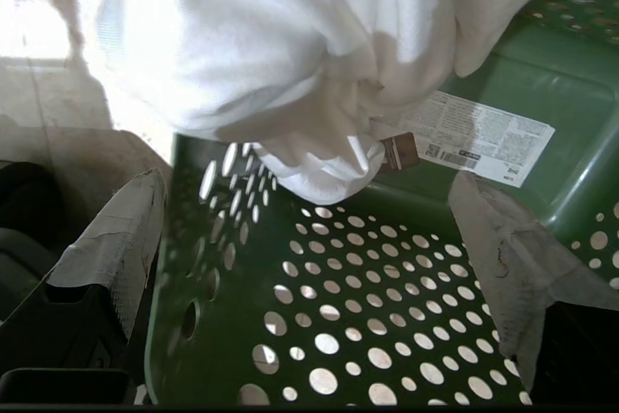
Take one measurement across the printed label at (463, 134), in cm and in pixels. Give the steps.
Actual size: about 14.2 cm
Edges: (403, 116), (538, 157)
Size in the image = sqrt((538 - 403)^2 + (157 - 116)^2) = 141 px
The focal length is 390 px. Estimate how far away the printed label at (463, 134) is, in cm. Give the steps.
Depth = focal length * actual size / size in the image = 390 * 14.2 / 141 = 39.3 cm
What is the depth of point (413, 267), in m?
0.355
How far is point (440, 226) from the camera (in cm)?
41.2
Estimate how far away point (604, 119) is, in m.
0.360
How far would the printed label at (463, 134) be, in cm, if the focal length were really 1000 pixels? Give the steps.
Depth = focal length * actual size / size in the image = 1000 * 14.2 / 141 = 100.7 cm
